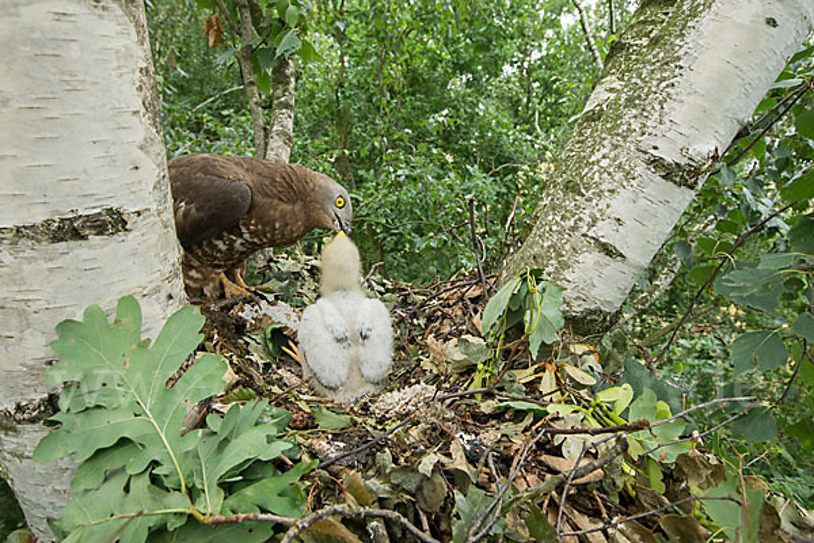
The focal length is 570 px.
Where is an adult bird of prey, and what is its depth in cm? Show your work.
Pixel: (246, 212)
Edge pixels: (175, 228), (343, 189)
Span in the image = sqrt((343 - 175)**2 + (228 - 189)**2) = 172 px
Actual span ~ 35.0 cm
Distance from the camera = focal length * actual span / span in the image = 570 * 35.0 / 172 = 116.0 cm
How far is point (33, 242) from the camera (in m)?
0.47
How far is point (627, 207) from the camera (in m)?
0.71
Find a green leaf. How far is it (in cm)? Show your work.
Pixel: (231, 450)
Edge pixels: (196, 504), (265, 401)
Span in the image = sqrt((265 - 196)**2 + (504 - 401)**2) = 124 px
Actual span ~ 10.7 cm
Distance from the camera = focal length * actual span / span in the image = 570 * 10.7 / 124 = 49.2 cm
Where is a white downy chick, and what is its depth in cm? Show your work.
Pixel: (345, 330)
Edge pixels: (339, 232), (349, 402)
Span in the image = sqrt((349 - 339)**2 + (402 - 232)**2) = 170 px
Actual span ~ 27.1 cm
Distance from the camera = focal length * actual span / span in the image = 570 * 27.1 / 170 = 90.9 cm
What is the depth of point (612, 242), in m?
0.72
